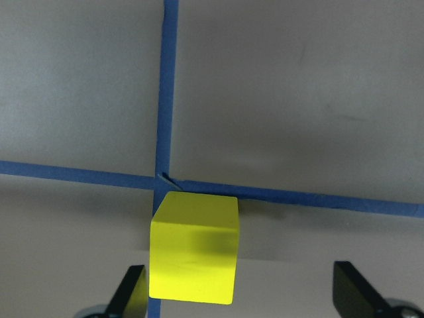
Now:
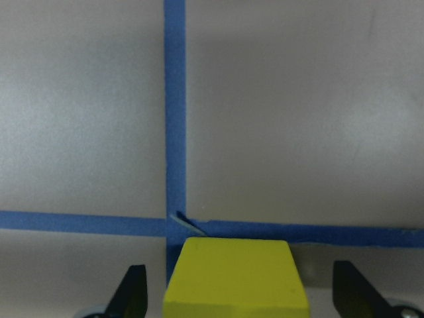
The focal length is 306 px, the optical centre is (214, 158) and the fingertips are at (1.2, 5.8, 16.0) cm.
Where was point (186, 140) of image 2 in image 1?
[172, 123]
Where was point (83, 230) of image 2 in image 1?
[94, 182]
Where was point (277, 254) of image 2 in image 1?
[228, 203]
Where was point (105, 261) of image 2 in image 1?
[109, 204]
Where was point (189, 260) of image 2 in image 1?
[169, 203]
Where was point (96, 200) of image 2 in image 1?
[105, 161]
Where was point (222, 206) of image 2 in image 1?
[195, 171]
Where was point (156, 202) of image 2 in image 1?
[148, 165]
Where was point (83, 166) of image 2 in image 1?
[95, 134]
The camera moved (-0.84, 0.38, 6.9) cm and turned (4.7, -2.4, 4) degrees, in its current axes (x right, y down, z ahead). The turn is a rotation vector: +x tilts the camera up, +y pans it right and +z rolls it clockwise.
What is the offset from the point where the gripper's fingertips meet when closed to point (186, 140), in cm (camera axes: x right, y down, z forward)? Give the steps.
Match in image 1: (172, 123)
Lens distortion: small
Corrected for the turn = (172, 123) rotated by (-4.7, 2.4, -4) degrees = (184, 151)
Disparity in y = 151 - 140 = 11 px
Pixels from centre = 151 - 158 = -7 px
Depth = (focal length × move down - pixels from centre × move ahead) / disparity = (306 × 0.38 - (-7) × 6.9) / 11 = (116.28 - (-48.3)) / 11 = 164.58 / 11 = 15.0 cm
Right of the camera = (x - centre x) × depth / focal length = (186 - 214) × 15.0 / 306 = -1.4 cm
Down from the camera = (y - centre y) × depth / focal length = (140 - 158) × 15.0 / 306 = -0.9 cm
Offset = (right, down, depth) - fingertips = (-1.4, -0.9, 15.0) - (1.2, 5.8, 16.0) = (-2.6, -6.7, -1.0) cm
Between the fingers? no
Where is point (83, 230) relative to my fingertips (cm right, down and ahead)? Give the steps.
Match in image 1: (94, 182)
Lens distortion: small
Corrected for the turn = (94, 182) rotated by (-4.7, 2.4, -4) degrees = (110, 215)
Disparity in x = 110 - 83 = 27 px
Pixels from centre = 110 - 214 = -104 px
Depth = (focal length × move right - pixels from centre × move ahead) / disparity = (306 × (-0.84) - (-104) × 6.9) / 27 = (-257.04 - (-717.6)) / 27 = 460.56 / 27 = 17.1 cm
Right of the camera = (x - centre x) × depth / focal length = (83 - 214) × 17.1 / 306 = -7.3 cm
Down from the camera = (y - centre y) × depth / focal length = (230 - 158) × 17.1 / 306 = 4.0 cm
Offset = (right, down, depth) - fingertips = (-7.3, 4.0, 17.1) - (1.2, 5.8, 16.0) = (-8.5, -1.8, 1.1) cm
Between the fingers? no
